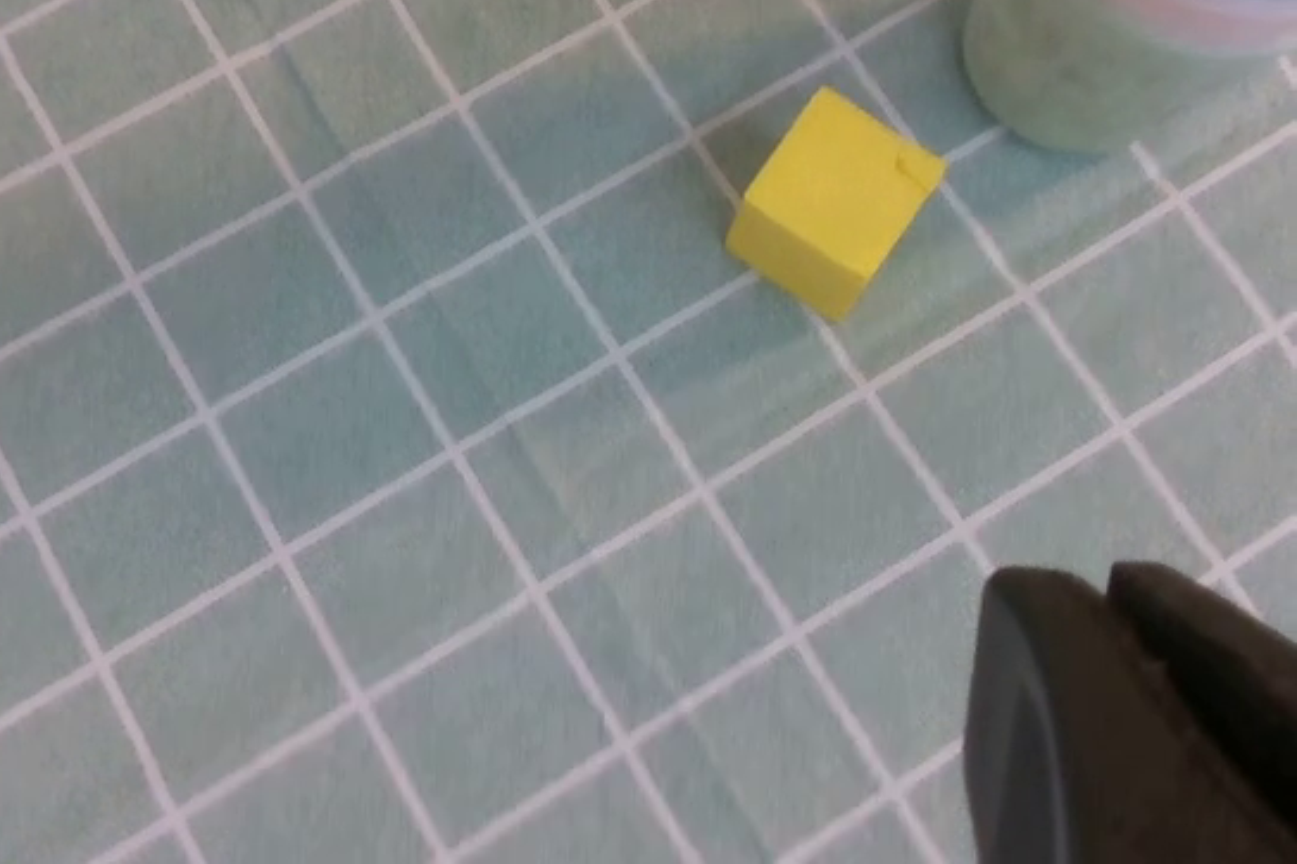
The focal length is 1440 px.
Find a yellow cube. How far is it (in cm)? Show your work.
Pixel: (846, 184)
Endpoints: (776, 281), (884, 127)
Apparent size = sqrt((884 - 776)**2 + (281 - 127)**2) = 188 px
Actual size ~ 4.6 cm
Depth = focal length * actual size / apparent size = 1440 * 4.6 / 188 = 35.2 cm
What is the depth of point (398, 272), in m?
0.367
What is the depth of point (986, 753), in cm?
11.2
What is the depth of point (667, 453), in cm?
35.4
